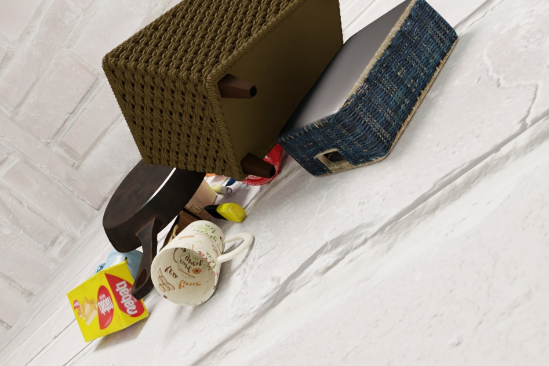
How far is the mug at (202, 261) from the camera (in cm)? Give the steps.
Edges: (220, 228), (166, 299)
True size across the view ≈ 11.2 cm
Apparent size = √((220 − 166)² + (299 − 228)²) = 89 px
Focal length ≈ 530 px
Distance = focal length × true size / apparent size = 530 × 11.2 / 89 = 66.7 cm
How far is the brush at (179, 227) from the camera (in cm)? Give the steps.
Edges: (161, 247), (209, 217)
True size across the view ≈ 9.4 cm
Apparent size = √((209 − 161)² + (247 − 217)²) = 57 px
Distance = focal length × true size / apparent size = 530 × 9.4 / 57 = 87.4 cm
